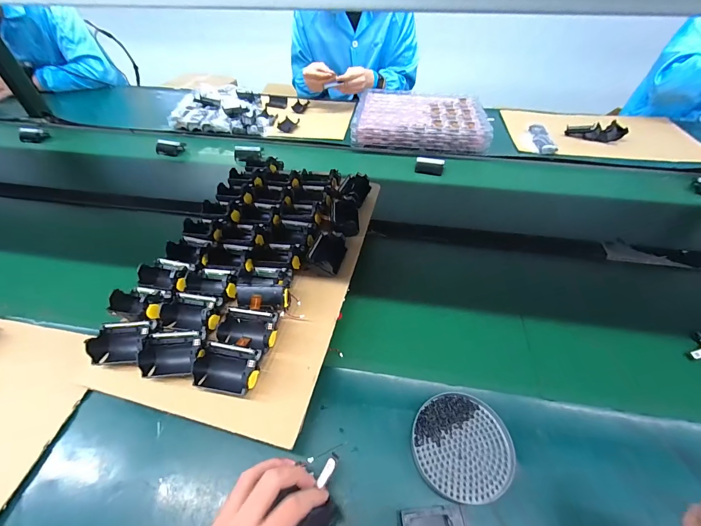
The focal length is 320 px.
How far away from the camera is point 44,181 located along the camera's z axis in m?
1.251

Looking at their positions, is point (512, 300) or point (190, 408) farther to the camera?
point (512, 300)

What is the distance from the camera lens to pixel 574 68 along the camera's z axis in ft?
4.692

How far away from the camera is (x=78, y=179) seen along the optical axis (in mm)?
1294

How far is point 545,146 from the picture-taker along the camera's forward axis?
2.785ft

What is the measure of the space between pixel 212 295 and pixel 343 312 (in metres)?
0.201

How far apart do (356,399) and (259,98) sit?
3.299 feet

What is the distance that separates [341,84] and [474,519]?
1061 mm

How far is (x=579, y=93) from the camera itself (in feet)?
4.797

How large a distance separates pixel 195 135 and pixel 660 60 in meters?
1.495

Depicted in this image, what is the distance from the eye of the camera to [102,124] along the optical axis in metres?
1.216

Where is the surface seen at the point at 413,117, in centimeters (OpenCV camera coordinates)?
(17.7, -40.9, 90.0)

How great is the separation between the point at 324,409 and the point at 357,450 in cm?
6.3

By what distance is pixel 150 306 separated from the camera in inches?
16.91

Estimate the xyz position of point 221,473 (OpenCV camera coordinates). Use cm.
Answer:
(-15.2, 24.8, 37.8)

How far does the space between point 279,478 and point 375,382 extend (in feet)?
0.563

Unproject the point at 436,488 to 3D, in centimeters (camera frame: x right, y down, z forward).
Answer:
(9.5, 24.9, 35.2)

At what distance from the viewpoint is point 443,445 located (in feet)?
1.253

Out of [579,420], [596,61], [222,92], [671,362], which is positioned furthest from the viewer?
[596,61]

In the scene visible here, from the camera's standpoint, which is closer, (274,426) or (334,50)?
(274,426)

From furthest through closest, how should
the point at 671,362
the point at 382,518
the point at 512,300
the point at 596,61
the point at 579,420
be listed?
the point at 596,61, the point at 512,300, the point at 671,362, the point at 579,420, the point at 382,518

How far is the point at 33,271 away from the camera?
0.649 metres
